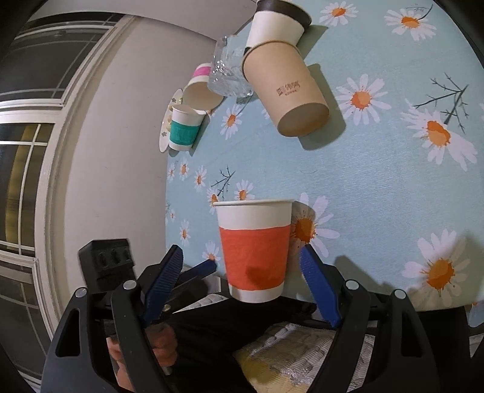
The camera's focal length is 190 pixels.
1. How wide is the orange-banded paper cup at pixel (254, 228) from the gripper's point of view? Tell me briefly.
5.6 centimeters or so.
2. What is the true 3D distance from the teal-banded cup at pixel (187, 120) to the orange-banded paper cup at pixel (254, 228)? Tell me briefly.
It's about 29.2 centimeters.
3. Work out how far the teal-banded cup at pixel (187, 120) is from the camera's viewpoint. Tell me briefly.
About 33.6 centimeters from the camera.
